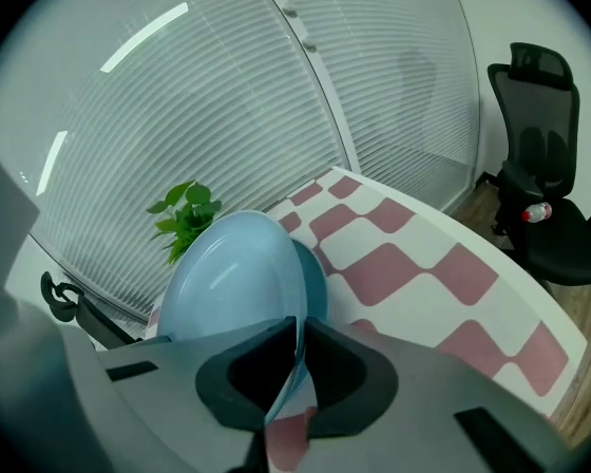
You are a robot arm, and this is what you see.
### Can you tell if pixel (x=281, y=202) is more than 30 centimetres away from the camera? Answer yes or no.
yes

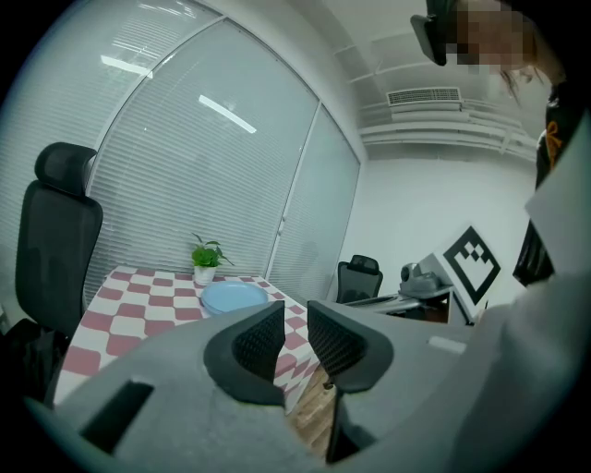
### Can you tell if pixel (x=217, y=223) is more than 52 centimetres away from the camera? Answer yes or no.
yes

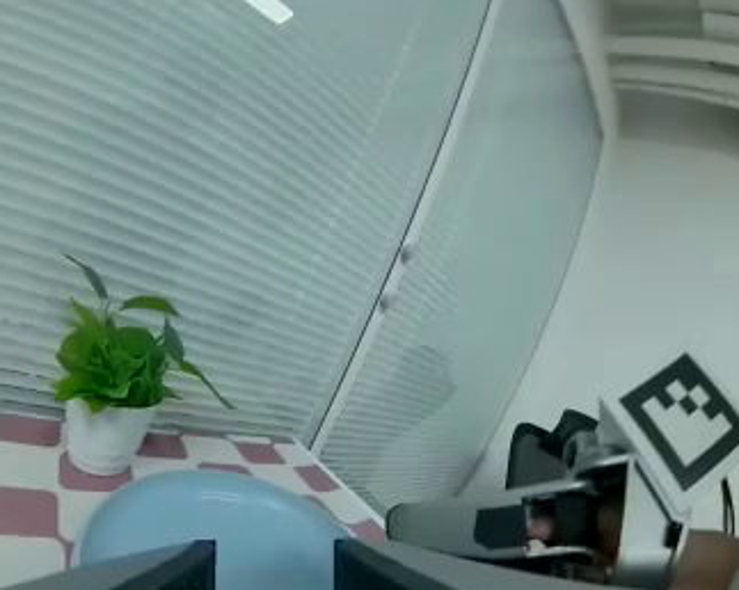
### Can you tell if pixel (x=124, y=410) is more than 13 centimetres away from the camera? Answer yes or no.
yes

